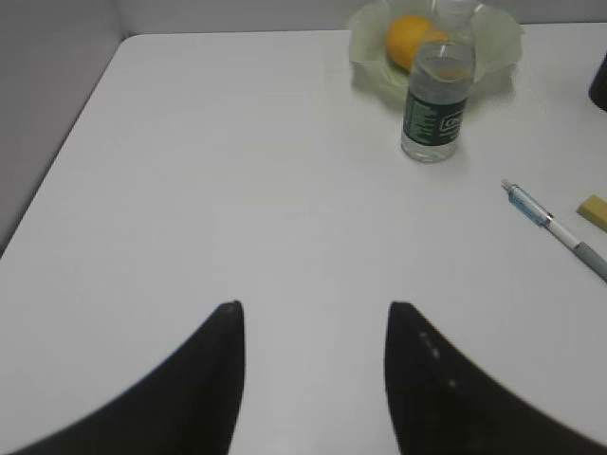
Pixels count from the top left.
Operator: To carry the small yellow eraser block located at <593, 209> over to the bottle located at <441, 80>, should the arm head toward the right side of the frame?
Robot: no
Operator: If the photo were rotated 90 degrees clockwise, which would be further left: the bottle located at <441, 80> or the small yellow eraser block located at <593, 209>?
Robot: the small yellow eraser block
Operator: If the photo is flipped horizontally, on which side of the small yellow eraser block located at <593, 209> would the bottle located at <441, 80> appear: right or left?
Robot: right
